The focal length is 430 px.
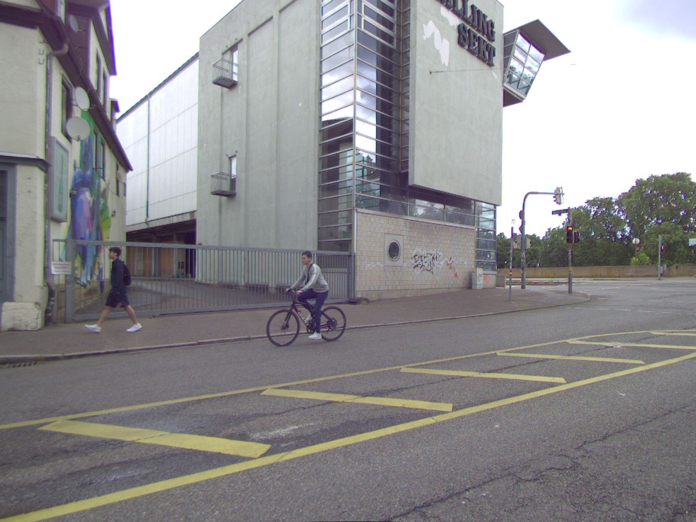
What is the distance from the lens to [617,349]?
281 inches

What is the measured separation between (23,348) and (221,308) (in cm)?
617

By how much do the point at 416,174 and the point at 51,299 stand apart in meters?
13.9

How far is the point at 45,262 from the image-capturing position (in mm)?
10198

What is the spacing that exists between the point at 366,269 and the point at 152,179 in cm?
2727

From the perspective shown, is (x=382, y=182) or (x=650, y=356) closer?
(x=650, y=356)

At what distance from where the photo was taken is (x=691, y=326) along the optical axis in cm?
938

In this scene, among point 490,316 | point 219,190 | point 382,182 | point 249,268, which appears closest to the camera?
point 490,316

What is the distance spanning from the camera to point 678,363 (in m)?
6.32

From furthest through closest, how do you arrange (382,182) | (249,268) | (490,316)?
1. (249,268)
2. (382,182)
3. (490,316)

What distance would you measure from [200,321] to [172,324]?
709mm

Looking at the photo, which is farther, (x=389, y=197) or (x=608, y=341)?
(x=389, y=197)

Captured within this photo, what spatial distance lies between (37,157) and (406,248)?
14.2m

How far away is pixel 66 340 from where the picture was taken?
27.4 ft

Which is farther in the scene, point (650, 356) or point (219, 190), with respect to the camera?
point (219, 190)

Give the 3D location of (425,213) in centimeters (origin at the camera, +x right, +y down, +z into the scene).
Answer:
(381, -223, 2096)

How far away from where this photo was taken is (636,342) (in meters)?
7.67

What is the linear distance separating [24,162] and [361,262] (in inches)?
457

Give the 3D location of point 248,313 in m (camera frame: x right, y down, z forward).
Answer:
(-2.85, 1.45, 12.33)

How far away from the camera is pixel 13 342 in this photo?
7.95 metres

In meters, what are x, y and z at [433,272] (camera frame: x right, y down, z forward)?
(4.34, 0.59, 21.53)

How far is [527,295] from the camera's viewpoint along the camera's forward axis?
18319 mm

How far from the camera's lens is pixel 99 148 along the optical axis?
17.9 meters
